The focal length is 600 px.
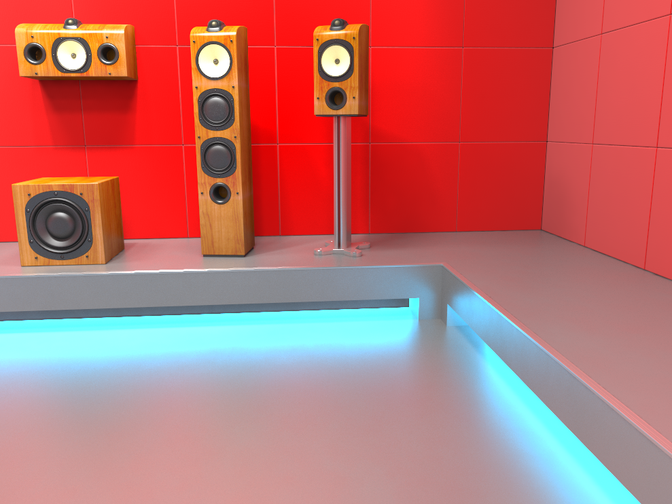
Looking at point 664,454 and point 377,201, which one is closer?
point 664,454

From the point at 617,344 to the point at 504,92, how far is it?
199 cm

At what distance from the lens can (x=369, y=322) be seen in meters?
2.64

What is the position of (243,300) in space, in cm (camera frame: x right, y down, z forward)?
(-40, 21, 258)

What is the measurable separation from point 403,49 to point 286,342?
1731mm

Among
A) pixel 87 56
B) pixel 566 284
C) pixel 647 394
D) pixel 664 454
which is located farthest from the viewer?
pixel 87 56

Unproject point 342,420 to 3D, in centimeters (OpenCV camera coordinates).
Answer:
(2, 49, 176)

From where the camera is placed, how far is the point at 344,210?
2829 millimetres

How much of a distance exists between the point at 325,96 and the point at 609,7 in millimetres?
1339

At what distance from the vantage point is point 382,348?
2326mm

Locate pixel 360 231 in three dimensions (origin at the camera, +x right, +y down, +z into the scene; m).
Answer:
(0.14, -0.12, 3.37)

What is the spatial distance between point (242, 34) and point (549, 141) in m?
1.76

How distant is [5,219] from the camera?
318cm

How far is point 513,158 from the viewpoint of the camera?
337 cm

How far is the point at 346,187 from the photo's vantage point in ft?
9.26

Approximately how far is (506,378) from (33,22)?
9.12ft

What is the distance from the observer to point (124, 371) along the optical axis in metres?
2.12

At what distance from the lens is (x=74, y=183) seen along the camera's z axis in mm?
2594

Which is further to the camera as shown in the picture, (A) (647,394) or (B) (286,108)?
(B) (286,108)

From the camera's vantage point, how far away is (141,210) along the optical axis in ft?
10.6

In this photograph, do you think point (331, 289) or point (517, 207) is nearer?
point (331, 289)

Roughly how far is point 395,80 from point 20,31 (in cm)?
184

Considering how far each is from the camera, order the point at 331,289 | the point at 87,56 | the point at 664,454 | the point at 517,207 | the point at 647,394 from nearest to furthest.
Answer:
the point at 664,454, the point at 647,394, the point at 331,289, the point at 87,56, the point at 517,207
